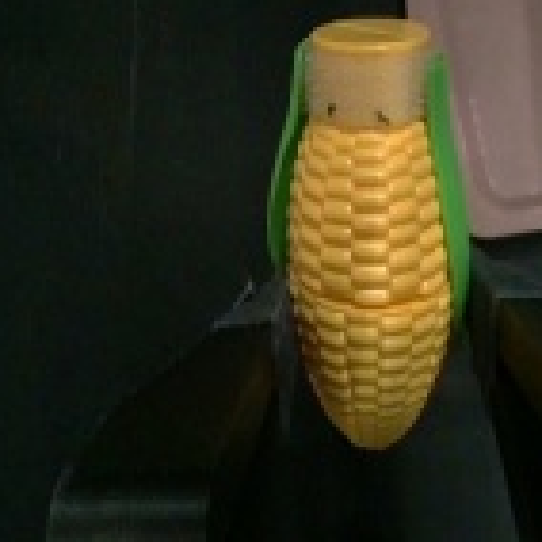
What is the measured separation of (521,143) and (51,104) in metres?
0.213

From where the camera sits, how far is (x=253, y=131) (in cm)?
26.3

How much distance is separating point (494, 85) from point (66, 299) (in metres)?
0.197

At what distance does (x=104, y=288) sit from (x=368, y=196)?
0.189 m

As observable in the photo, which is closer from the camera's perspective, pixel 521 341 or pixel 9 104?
pixel 521 341

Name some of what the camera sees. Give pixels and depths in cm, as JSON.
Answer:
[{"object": "yellow corn cob", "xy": [372, 269], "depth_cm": 11.1}]

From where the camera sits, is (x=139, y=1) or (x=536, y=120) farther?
(x=139, y=1)

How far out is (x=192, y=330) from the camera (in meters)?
0.261

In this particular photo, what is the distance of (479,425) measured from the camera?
223 mm

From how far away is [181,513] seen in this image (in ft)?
0.248

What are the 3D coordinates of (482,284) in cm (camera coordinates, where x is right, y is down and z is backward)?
(4.4, 0.2, -12.0)

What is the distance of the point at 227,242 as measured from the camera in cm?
26.1

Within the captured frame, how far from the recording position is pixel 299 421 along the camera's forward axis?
243 millimetres

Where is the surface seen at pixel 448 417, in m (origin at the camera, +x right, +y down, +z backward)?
(0.068, 0.042, -0.227)

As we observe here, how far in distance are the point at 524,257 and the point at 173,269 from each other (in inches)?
5.76

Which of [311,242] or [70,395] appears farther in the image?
[70,395]

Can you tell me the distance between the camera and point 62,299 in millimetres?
280

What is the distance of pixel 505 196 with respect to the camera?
0.224 m
